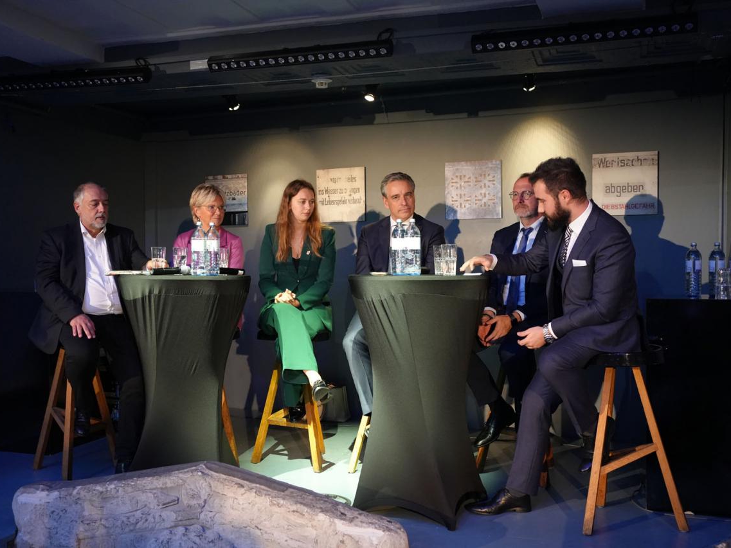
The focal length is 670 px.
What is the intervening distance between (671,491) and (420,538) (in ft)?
3.72

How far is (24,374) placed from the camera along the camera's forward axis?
4405 mm

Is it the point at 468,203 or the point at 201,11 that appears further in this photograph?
the point at 468,203

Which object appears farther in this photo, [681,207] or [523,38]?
[681,207]

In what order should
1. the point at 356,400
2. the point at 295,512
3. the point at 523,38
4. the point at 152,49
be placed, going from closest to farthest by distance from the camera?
1. the point at 295,512
2. the point at 523,38
3. the point at 152,49
4. the point at 356,400

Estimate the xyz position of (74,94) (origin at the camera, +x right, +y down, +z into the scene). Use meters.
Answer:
(-2.05, -1.26, 4.69)

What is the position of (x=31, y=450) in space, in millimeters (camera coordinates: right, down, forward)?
(-2188, 1155, 4356)

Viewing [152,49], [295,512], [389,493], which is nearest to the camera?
[295,512]

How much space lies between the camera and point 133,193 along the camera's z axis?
19.5 ft

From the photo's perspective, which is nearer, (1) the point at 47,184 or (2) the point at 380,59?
(2) the point at 380,59

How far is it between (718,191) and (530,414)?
2.48 m

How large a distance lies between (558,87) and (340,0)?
74.7 inches

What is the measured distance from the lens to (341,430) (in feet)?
16.3

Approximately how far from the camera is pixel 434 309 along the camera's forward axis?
2932 millimetres

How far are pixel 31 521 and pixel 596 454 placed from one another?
2.49 m

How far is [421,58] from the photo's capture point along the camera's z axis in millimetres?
4082

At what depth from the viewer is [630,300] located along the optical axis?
3081mm

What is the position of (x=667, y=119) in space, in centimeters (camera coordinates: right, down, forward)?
(208, -107, 467)

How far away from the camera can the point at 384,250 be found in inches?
169

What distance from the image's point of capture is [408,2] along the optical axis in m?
3.86

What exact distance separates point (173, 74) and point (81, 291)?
5.13ft

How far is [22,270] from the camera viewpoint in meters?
4.80

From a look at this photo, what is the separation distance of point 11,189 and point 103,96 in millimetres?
940
